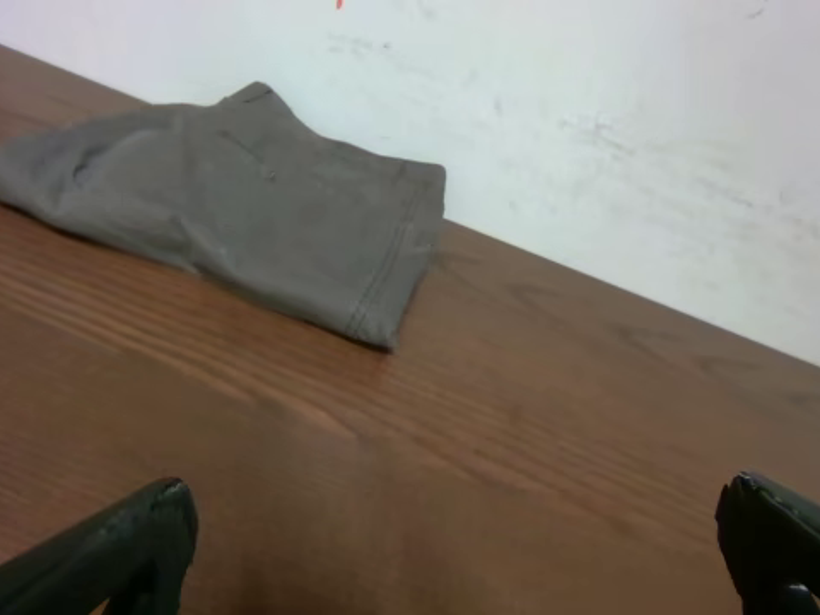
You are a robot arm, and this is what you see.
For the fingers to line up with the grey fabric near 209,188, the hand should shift 187 mm to the left.
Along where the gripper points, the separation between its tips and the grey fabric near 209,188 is 341 mm.
